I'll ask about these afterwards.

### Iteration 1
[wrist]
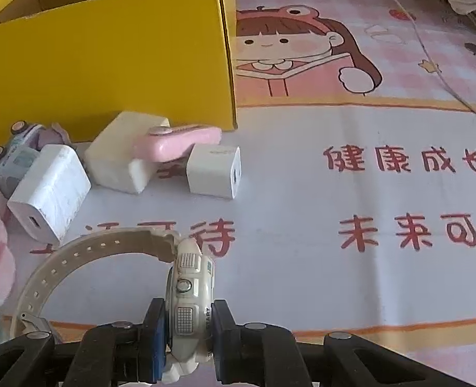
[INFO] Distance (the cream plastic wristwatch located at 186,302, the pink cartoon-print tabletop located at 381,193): 172 millimeters
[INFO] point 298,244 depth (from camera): 223 millimeters

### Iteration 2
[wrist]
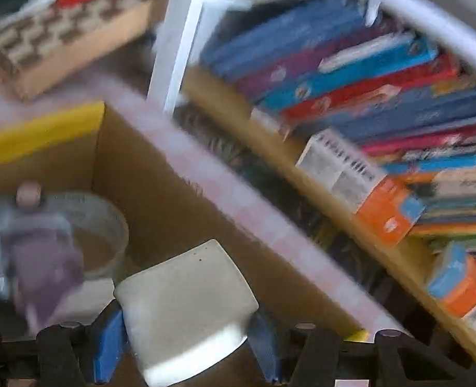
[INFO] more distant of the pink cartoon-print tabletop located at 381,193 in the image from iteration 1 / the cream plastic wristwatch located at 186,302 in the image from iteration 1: the pink cartoon-print tabletop
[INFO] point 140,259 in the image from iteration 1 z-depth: 222 millimeters
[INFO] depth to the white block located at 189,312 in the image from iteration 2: 127 millimeters
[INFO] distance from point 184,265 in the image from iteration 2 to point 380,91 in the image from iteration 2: 348 millimeters
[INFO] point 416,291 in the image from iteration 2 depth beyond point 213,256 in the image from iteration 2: 228 millimeters
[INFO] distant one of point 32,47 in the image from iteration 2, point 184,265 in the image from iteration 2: point 32,47 in the image from iteration 2
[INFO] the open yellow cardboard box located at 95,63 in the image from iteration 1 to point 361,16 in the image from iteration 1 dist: 344 millimeters
